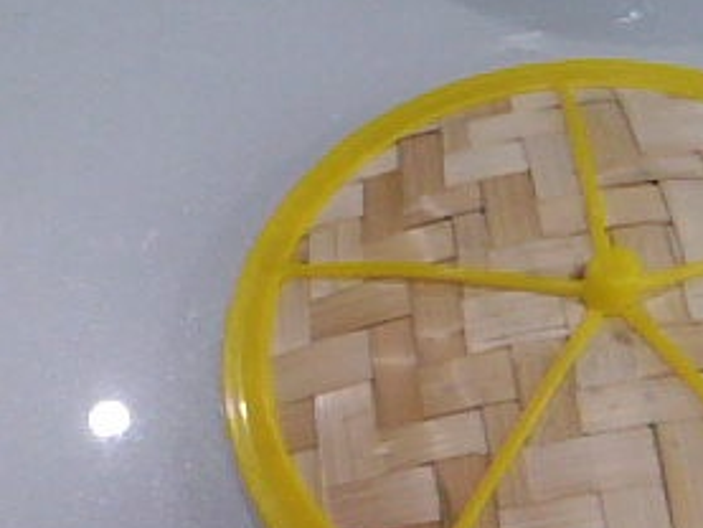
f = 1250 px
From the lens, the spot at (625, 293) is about 34 cm away.
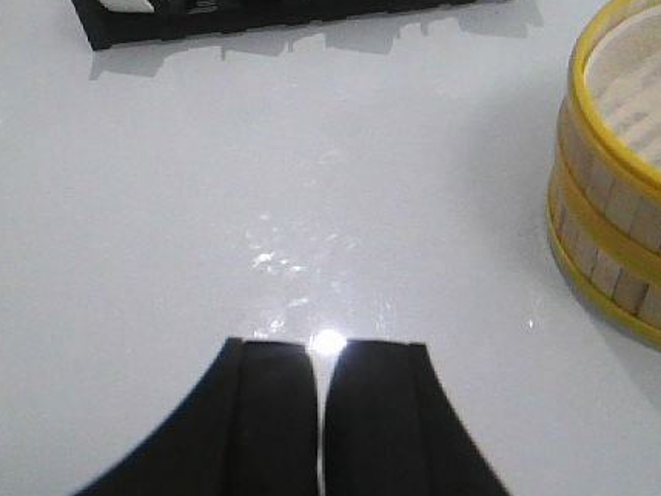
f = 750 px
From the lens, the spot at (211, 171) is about 60 cm away.
